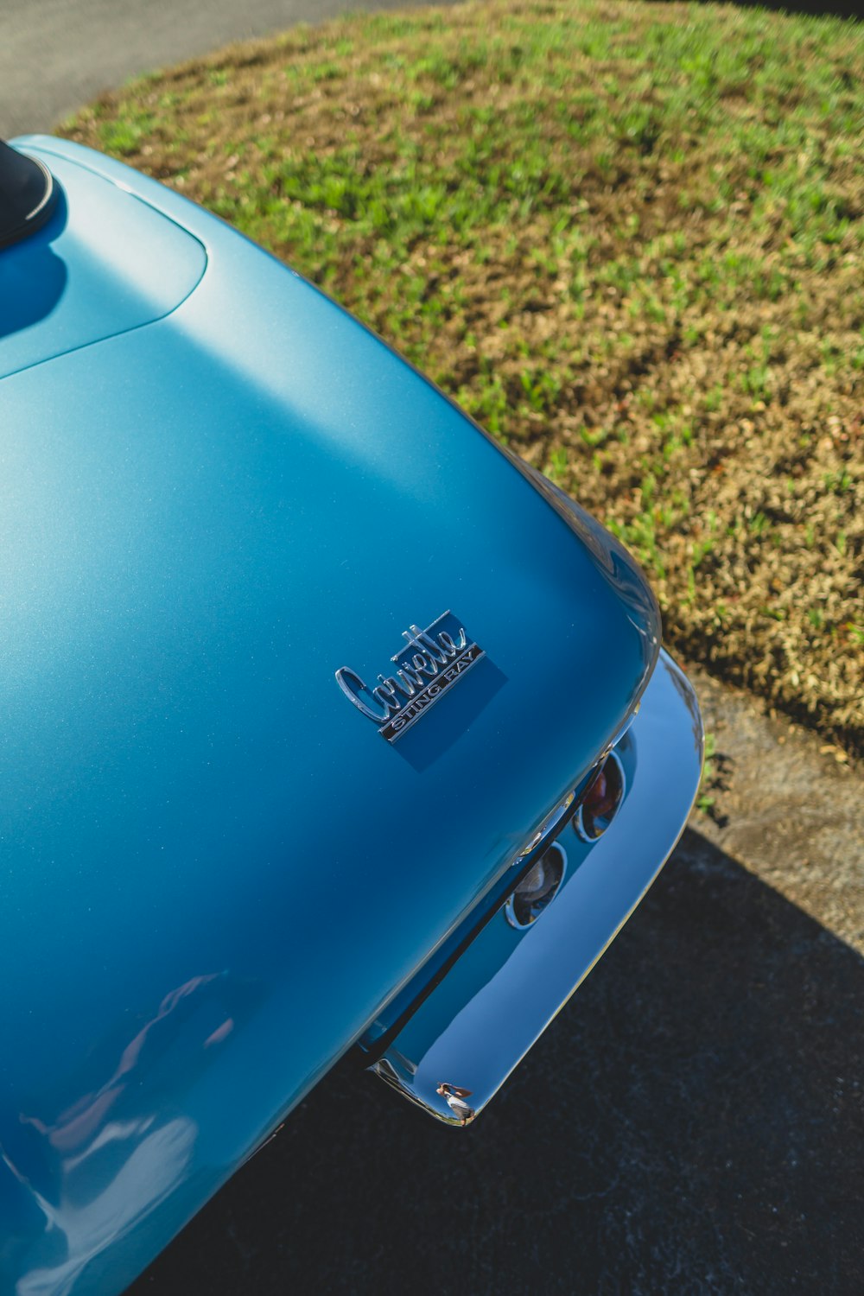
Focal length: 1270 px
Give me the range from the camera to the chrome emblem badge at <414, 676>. 135.9 cm or so.
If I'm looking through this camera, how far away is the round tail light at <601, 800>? Roughly 159.9 cm from the viewpoint.
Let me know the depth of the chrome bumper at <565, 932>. About 151.0 cm from the camera.
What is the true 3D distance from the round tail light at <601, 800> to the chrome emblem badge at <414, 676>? Around 37.2 cm.
